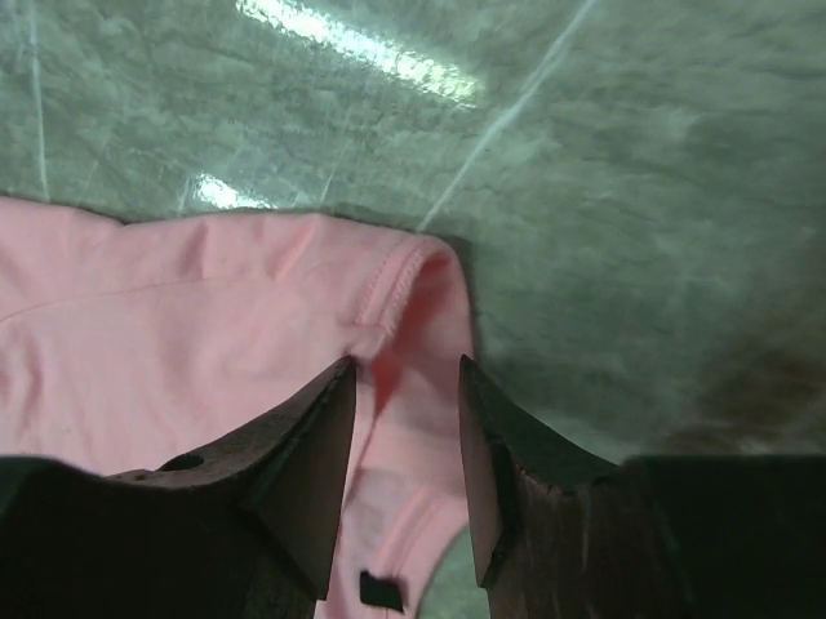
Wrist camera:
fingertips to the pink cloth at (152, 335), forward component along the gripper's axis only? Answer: 0.036 m
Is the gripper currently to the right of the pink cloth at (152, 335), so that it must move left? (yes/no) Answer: yes
